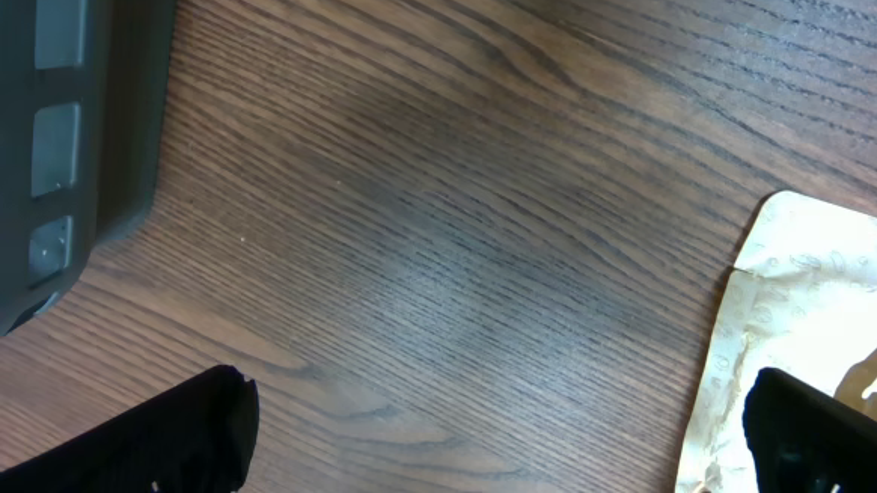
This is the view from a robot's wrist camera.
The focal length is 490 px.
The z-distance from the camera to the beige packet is fifteen centimetres.
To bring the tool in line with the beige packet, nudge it right.
